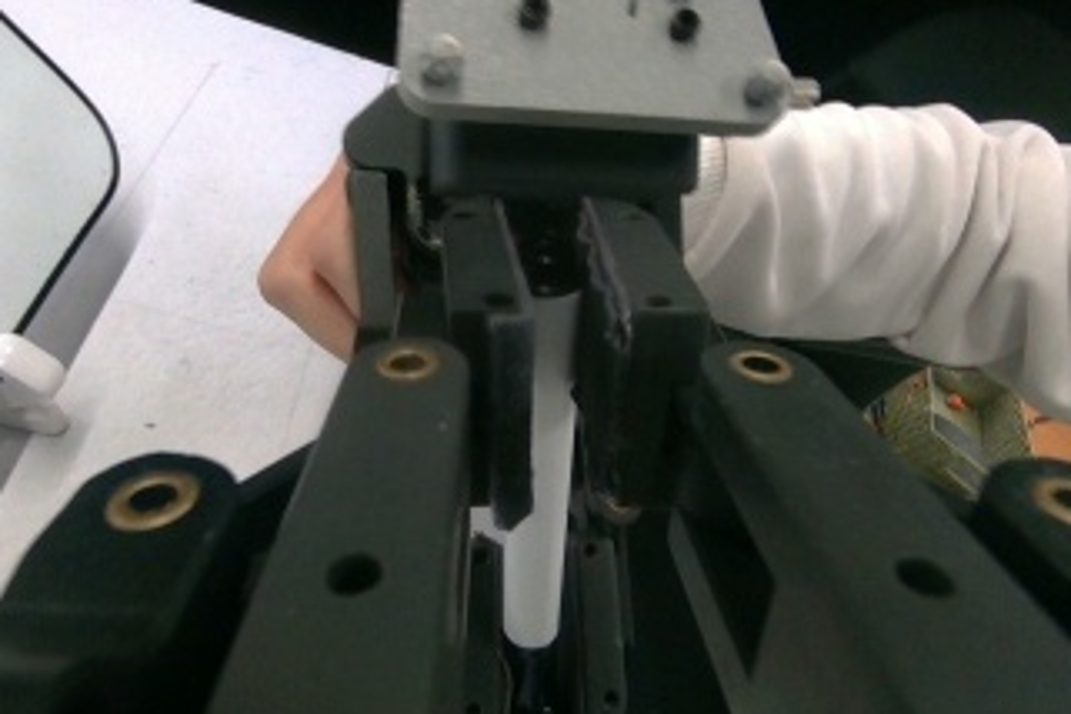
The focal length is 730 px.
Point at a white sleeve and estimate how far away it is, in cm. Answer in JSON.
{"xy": [952, 235], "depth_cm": 31.5}
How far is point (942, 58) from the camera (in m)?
1.063
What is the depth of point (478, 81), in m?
0.094
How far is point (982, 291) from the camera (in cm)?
33.6
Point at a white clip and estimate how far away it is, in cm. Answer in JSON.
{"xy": [18, 402], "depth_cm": 21.5}
